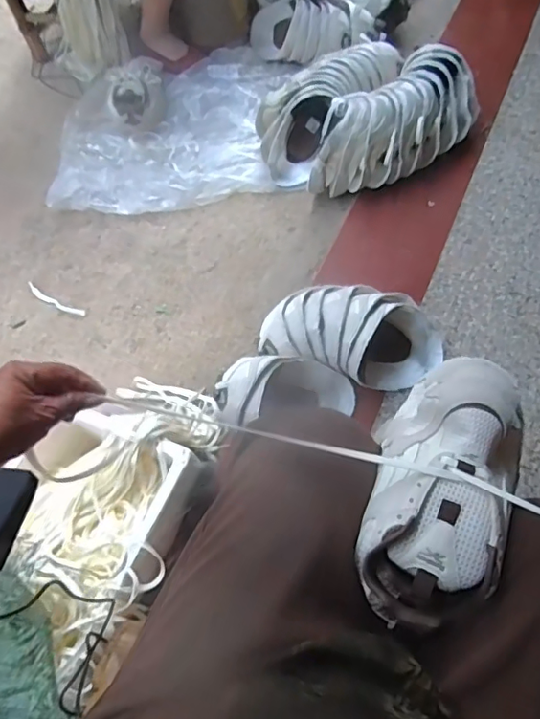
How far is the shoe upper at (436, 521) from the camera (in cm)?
48.2
